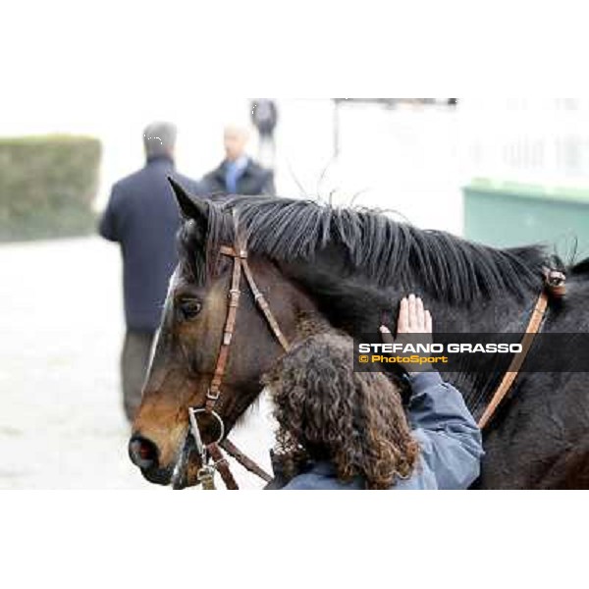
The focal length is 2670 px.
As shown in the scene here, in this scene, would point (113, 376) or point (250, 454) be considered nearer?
point (250, 454)

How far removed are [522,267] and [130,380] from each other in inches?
324

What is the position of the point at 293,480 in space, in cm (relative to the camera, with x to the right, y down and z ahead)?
(0, 42, 606)

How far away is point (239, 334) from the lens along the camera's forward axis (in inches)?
283

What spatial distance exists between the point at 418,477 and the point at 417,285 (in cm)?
127

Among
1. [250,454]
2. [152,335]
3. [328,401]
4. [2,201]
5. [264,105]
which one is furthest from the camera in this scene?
[2,201]

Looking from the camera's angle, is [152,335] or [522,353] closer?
[522,353]

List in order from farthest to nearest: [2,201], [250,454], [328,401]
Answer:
[2,201]
[250,454]
[328,401]

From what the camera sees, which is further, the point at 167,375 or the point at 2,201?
the point at 2,201

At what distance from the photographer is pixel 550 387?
23.3 ft

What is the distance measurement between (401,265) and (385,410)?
1424 millimetres

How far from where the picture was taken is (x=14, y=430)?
648 inches

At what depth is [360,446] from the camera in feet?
18.8

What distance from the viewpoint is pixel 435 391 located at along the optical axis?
6.64m

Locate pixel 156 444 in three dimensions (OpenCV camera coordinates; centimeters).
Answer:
(-38, 41, 733)

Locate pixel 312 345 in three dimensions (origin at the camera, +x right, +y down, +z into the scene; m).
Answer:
(0.04, 0.11, 5.94)

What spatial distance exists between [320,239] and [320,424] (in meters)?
1.57

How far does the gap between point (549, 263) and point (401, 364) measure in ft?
2.30

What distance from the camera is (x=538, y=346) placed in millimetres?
7177

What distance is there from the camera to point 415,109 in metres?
16.7

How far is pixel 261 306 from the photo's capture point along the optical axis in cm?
713

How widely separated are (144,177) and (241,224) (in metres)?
7.89

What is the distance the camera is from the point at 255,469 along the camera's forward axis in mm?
7739
